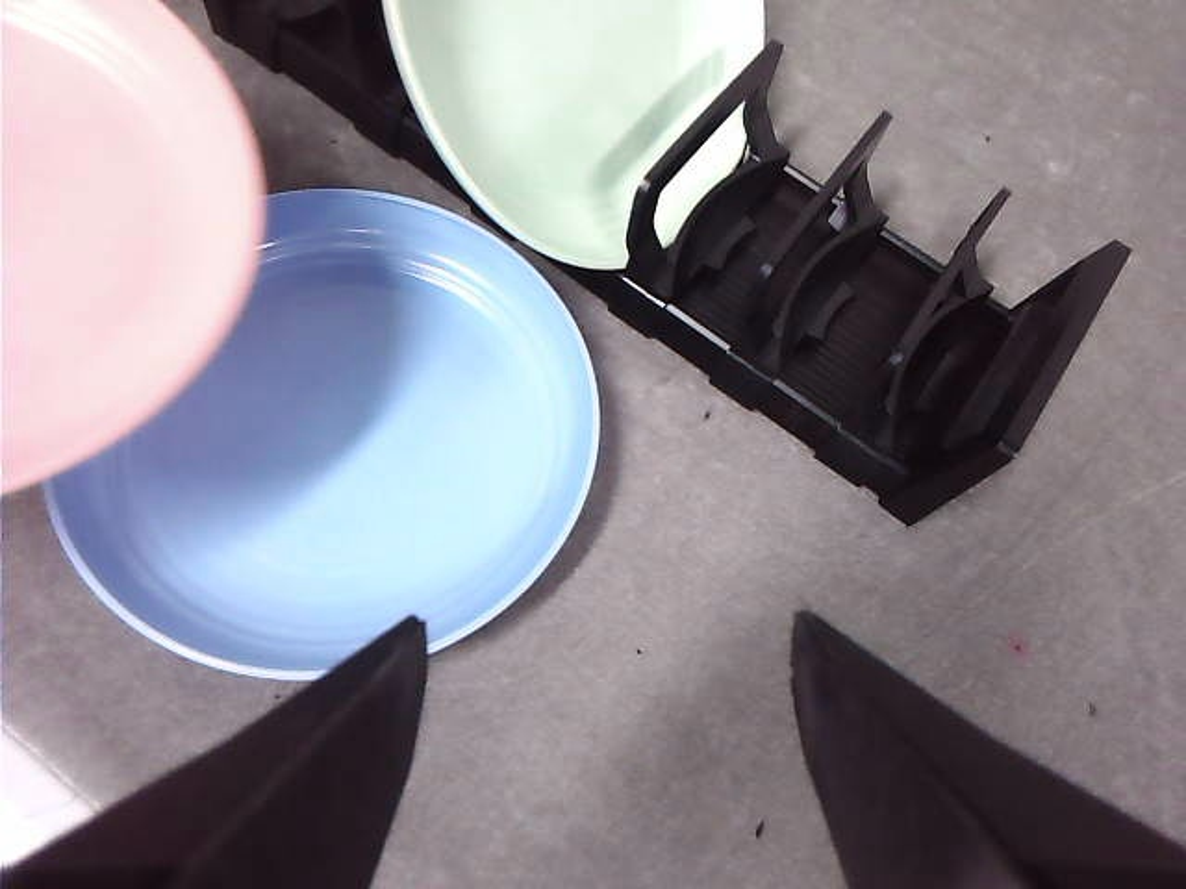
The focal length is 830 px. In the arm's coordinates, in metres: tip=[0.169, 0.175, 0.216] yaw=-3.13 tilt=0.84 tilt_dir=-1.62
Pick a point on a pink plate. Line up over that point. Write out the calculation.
Pink plate: pixel (134, 180)
Going straight down, the gripper lands at: (561, 771)
Offset right in the picture ≈ -0.156 m
Offset up in the picture ≈ 0.178 m
Picture right, in the arm's axes = (cos(yaw), sin(yaw)) = (cos(-3.13), sin(-3.13)) = (-1.000, -0.012)
Picture up, in the arm's axes = (-sin(yaw), cos(yaw)) = (0.012, -1.000)
Move = offset right · picture right + offset up · picture up = -0.156 · (-1.000, -0.012) + 0.178 · (0.012, -1.000) = (0.158, -0.176) m
New position = tip + move = (0.169, 0.175) + (0.158, -0.176) = (0.327, -0.001) m
Length of the move = √(0.158² + (-0.176)²) = 0.237 m
Lined up before moving (within 0.02 m)? 0.237 ≥ 0.02, so no
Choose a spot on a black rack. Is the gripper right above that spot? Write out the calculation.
Black rack: pixel (940, 362)
Going straight down, the gripper lands at: (561, 771)
Offset right in the picture ≈ 0.164 m
Offset up in the picture ≈ 0.175 m
Picture right, in the arm's axes = (cos(yaw), sin(yaw)) = (cos(-3.13), sin(-3.13)) = (-1.000, -0.012)
Picture up, in the arm's axes = (-sin(yaw), cos(yaw)) = (0.012, -1.000)
Move = offset right · picture right + offset up · picture up = 0.164 · (-1.000, -0.012) + 0.175 · (0.012, -1.000) = (-0.162, -0.177) m
New position = tip + move = (0.169, 0.175) + (-0.162, -0.177) = (0.007, -0.002) m
Length of the move = √((-0.162)² + (-0.177)²) = 0.240 m
Lined up (within 0.02 m)? 0.240 ≥ 0.02, so no
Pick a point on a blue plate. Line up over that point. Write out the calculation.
Blue plate: pixel (377, 462)
Going straight down, the gripper lands at: (561, 771)
Offset right in the picture ≈ -0.078 m
Offset up in the picture ≈ 0.110 m
Picture right, in the arm's axes = (cos(yaw), sin(yaw)) = (cos(-3.13), sin(-3.13)) = (-1.000, -0.012)
Picture up, in the arm's axes = (-sin(yaw), cos(yaw)) = (0.012, -1.000)
Move = offset right · picture right + offset up · picture up = -0.078 · (-1.000, -0.012) + 0.110 · (0.012, -1.000) = (0.079, -0.109) m
New position = tip + move = (0.169, 0.175) + (0.079, -0.109) = (0.248, 0.066) m
Length of the move = √(0.079² + (-0.109)²) = 0.135 m
Lined up before moving (within 0.02 m)? 0.135 ≥ 0.02, so no
